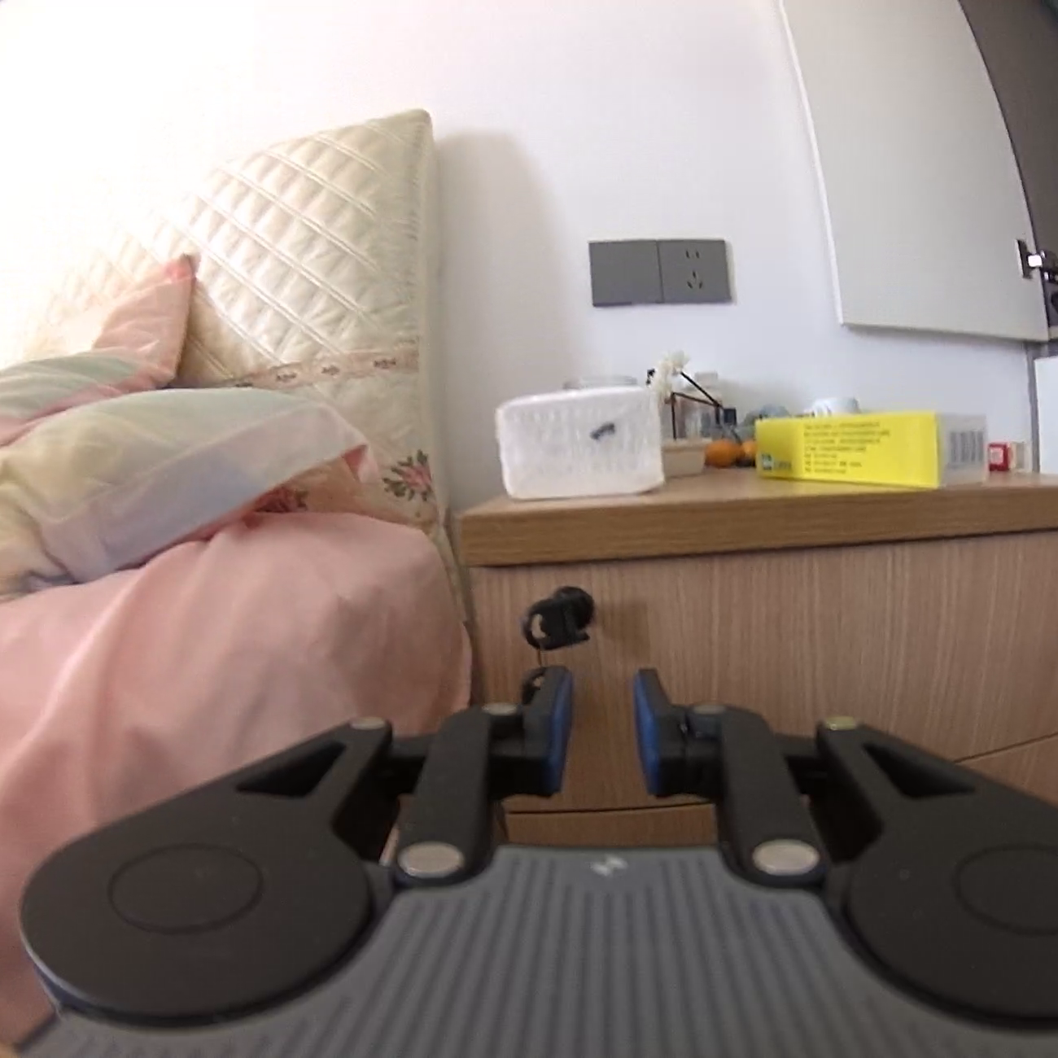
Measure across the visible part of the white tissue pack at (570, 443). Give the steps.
Physical size ≈ 9.0 cm
Edges: (499, 448), (661, 438)
Size in pixels = √((661 - 499)² + (448 - 438)²) = 162 px
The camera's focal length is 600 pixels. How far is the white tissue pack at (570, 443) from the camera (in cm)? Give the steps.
Depth = focal length × physical size / size in pixels = 600 × 9.0 / 162 = 33.3 cm
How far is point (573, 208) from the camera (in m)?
0.688
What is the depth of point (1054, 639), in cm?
30.7
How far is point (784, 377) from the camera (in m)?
0.730
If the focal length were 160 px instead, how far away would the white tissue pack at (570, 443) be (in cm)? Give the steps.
Depth = focal length × physical size / size in pixels = 160 × 9.0 / 162 = 8.9 cm
